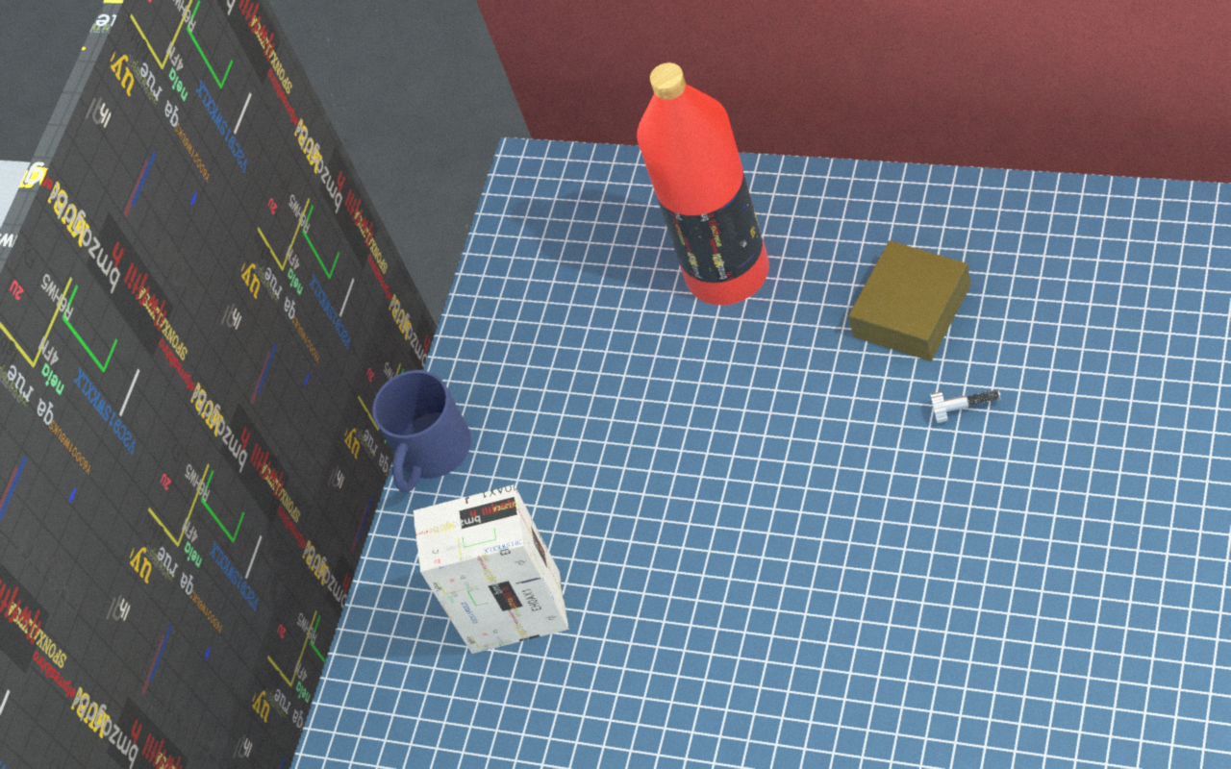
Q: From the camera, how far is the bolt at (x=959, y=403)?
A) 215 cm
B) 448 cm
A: A
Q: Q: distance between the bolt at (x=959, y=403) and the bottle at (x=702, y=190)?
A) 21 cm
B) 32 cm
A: B
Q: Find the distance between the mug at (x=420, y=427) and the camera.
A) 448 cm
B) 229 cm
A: B
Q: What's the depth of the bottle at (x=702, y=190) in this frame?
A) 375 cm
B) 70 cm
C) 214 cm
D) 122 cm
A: C
